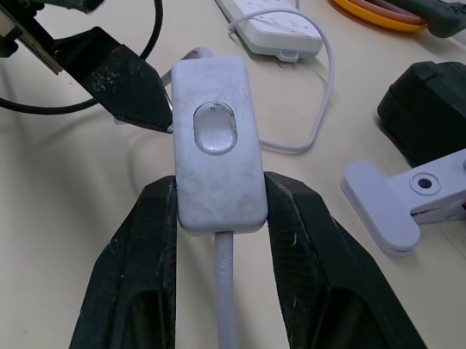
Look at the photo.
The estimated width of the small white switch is 1.2 cm.
